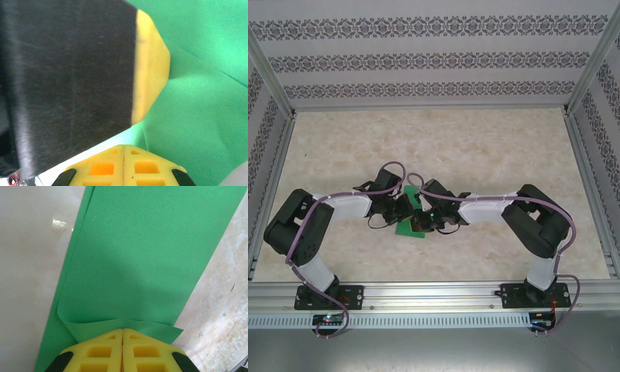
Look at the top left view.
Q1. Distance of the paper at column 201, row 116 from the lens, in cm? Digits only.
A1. 7.3

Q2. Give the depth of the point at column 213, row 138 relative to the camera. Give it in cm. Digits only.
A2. 7.1

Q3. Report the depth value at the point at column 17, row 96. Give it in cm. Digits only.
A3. 3.0

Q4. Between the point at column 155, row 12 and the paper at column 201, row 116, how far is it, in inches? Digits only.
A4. 2.2

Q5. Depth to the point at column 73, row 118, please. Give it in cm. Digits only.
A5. 3.5

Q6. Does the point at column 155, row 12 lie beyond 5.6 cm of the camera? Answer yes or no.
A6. Yes

